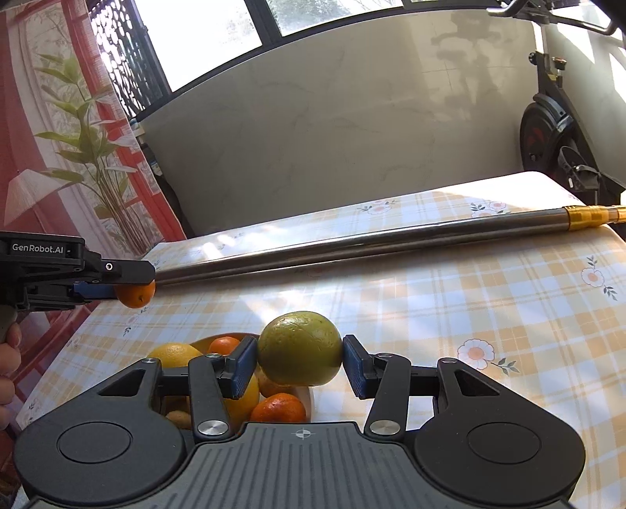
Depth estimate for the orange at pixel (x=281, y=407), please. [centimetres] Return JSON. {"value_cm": 18.1}
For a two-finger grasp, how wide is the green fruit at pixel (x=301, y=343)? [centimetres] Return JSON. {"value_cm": 3.7}
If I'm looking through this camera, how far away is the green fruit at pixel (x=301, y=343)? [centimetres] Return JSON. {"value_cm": 11.9}
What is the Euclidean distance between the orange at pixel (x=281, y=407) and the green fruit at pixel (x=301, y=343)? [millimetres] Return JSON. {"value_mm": 87}
